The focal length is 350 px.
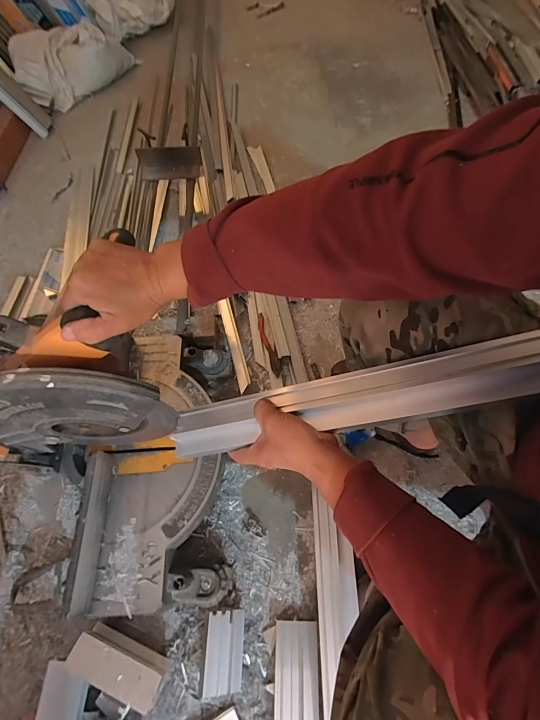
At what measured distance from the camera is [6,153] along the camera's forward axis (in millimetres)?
1180

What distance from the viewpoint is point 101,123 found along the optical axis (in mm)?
1358

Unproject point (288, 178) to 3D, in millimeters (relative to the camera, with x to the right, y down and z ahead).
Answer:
(63, -605, 1179)

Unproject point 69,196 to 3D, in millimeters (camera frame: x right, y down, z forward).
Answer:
(-652, -531, 1153)

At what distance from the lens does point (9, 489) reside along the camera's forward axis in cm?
72.8

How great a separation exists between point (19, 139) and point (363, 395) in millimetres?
1523

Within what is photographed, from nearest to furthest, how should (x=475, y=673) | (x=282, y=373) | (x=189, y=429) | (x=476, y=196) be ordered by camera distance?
1. (x=476, y=196)
2. (x=475, y=673)
3. (x=189, y=429)
4. (x=282, y=373)

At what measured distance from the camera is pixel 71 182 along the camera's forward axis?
1196 mm

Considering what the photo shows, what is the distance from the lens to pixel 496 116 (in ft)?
0.696

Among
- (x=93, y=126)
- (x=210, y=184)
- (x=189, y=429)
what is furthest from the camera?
(x=93, y=126)

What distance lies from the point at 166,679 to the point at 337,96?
1.786 meters

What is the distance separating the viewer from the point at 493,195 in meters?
0.199

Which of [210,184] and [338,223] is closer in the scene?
[338,223]

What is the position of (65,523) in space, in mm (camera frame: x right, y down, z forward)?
(-335, 268, 579)

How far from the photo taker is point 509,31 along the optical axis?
56.79 inches

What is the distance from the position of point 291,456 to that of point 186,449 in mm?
160

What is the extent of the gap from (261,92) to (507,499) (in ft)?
5.362

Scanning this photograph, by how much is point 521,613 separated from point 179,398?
0.562m

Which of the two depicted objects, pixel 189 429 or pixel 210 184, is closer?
pixel 189 429

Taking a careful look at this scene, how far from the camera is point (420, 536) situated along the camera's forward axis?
0.306 m

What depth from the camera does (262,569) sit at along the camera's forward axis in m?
0.662

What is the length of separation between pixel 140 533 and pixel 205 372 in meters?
0.336

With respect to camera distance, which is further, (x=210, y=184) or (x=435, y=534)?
(x=210, y=184)
